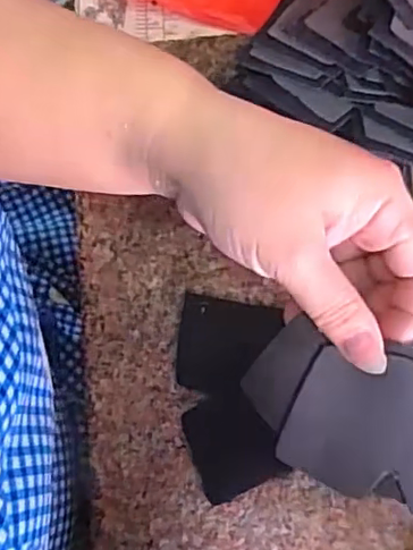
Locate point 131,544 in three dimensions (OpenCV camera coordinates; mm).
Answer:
(-38, 135, 327)

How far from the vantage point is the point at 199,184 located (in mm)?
236

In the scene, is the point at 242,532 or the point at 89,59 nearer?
the point at 89,59

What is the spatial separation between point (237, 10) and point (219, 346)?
0.20m

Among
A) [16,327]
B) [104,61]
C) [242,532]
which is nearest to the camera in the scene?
[16,327]

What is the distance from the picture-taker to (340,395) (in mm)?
253

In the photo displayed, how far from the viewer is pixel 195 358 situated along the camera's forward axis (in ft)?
1.12

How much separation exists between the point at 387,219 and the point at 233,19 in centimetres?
21.4

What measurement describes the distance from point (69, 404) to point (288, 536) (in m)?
0.15

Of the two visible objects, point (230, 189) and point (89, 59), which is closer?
point (230, 189)

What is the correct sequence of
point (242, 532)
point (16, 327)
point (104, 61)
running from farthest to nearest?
point (242, 532) → point (104, 61) → point (16, 327)

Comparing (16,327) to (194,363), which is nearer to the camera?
(16,327)

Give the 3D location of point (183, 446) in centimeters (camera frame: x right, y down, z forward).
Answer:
(-1.2, 8.8, 33.5)

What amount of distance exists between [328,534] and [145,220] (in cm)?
19.0

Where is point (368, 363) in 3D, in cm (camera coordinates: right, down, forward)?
(6.1, 3.4, 24.3)

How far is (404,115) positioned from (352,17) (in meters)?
0.06

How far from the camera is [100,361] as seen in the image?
34.5 centimetres

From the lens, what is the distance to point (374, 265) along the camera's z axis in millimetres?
269

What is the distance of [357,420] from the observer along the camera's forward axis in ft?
0.82

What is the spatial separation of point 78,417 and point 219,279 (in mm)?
125

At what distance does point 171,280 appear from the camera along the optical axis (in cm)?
35.1

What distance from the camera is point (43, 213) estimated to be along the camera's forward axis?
17.87 inches

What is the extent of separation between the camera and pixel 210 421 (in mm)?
335
